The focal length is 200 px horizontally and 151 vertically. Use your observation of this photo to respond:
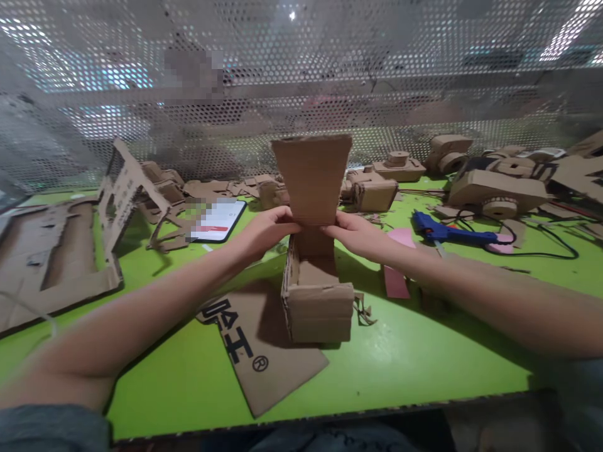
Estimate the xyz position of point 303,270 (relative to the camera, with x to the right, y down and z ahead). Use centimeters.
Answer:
(0.2, 9.0, 30.2)

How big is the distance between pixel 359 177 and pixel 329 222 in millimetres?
229

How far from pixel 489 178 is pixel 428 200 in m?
0.114

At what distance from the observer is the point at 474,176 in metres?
0.404

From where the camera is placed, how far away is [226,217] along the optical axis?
423 mm

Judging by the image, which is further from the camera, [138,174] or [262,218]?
[138,174]

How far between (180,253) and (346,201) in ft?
1.259

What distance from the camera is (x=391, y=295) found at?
0.276 metres

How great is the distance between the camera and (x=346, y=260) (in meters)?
0.331

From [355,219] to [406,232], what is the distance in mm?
160

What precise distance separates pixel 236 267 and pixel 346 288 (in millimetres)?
135

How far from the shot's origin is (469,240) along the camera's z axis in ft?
1.148

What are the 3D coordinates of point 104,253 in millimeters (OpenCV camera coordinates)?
(-361, 67, 347)

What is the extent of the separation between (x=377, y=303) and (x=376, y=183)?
270 millimetres

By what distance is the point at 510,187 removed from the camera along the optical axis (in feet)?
1.283

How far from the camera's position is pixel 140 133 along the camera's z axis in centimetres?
44.9

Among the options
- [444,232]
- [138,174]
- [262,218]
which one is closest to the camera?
[262,218]

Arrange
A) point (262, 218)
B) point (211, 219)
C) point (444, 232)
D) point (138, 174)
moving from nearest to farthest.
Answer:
point (262, 218) → point (138, 174) → point (444, 232) → point (211, 219)

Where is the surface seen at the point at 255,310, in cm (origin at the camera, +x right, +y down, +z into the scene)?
(-6.0, 14.8, 25.8)

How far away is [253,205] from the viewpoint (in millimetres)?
480

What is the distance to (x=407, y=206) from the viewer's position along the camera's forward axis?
18.40 inches
